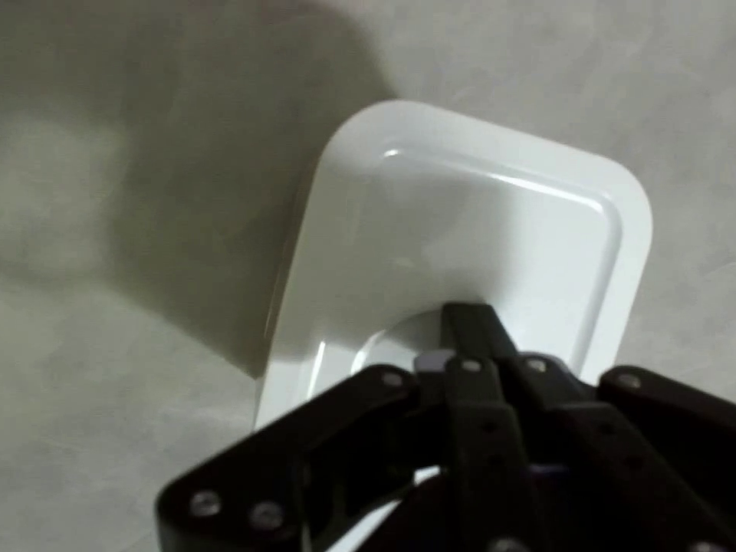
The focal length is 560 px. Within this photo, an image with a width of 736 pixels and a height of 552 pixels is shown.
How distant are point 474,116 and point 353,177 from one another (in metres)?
0.173

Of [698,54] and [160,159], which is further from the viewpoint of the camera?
[698,54]

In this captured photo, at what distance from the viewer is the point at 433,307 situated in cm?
18.7

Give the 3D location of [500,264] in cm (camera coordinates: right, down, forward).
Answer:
(4.4, -0.4, 18.6)

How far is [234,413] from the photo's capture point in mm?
329

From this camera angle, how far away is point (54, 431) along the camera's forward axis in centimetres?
31.5

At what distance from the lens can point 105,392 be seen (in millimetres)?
315

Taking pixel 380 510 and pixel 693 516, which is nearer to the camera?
pixel 693 516

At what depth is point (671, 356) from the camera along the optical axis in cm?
37.4

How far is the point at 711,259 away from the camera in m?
0.365

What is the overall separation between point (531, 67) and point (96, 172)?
244 mm

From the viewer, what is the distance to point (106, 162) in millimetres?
294

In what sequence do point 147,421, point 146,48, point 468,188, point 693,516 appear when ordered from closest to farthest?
point 693,516
point 468,188
point 146,48
point 147,421

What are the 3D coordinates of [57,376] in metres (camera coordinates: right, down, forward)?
(-0.170, 0.055, 0.309)

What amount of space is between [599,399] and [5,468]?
1.075ft

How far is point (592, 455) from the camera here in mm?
91

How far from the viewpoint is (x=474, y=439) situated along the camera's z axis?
9.4cm

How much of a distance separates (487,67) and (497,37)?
0.017m

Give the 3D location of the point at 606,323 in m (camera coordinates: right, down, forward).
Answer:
(0.082, 0.016, 0.191)

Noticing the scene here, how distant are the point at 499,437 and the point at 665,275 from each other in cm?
31.7

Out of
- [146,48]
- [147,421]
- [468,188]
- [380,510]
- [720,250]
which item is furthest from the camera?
[720,250]

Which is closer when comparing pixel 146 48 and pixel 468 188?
pixel 468 188

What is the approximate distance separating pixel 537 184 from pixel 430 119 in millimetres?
42
